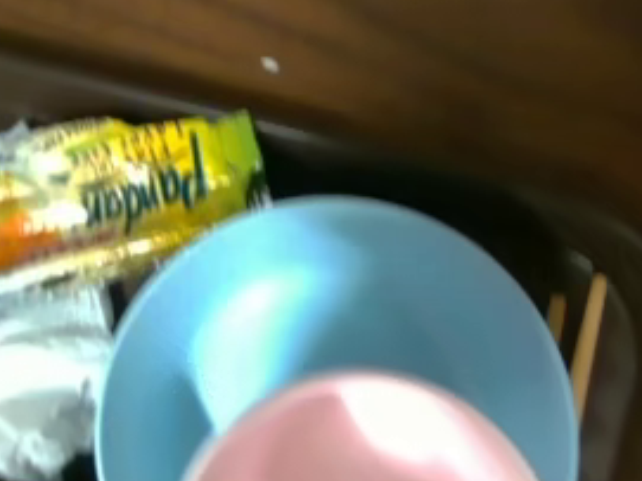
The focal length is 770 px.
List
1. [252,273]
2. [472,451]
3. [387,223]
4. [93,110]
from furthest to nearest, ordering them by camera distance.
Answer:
[93,110], [252,273], [387,223], [472,451]

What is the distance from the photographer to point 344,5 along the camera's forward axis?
26.4cm

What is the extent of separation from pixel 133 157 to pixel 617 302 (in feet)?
0.506

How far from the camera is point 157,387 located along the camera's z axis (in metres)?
0.216

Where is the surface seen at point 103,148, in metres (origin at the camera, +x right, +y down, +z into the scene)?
(-0.069, -0.029, 0.237)

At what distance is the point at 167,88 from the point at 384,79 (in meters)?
0.072

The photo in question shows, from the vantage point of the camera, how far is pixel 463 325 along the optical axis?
210 mm

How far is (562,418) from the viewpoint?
19.4 centimetres

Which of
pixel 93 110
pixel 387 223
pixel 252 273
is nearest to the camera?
pixel 387 223

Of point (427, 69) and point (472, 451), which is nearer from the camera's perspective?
point (472, 451)

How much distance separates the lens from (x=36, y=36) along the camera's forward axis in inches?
10.37

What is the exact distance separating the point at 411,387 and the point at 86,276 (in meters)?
0.119

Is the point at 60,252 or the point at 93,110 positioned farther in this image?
the point at 93,110

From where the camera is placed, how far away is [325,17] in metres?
0.264

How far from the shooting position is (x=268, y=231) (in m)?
0.214

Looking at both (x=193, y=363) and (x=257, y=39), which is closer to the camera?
(x=193, y=363)

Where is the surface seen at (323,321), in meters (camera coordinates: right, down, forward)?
(0.000, 0.025, 0.237)

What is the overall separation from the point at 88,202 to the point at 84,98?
0.042 metres

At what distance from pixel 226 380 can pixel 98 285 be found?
0.164ft

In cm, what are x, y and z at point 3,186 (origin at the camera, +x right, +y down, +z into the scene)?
(-10.0, -1.7, 23.4)

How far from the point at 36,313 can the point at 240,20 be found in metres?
0.119

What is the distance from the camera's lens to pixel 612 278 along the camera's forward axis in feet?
0.808

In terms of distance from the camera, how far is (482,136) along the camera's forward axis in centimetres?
25.7
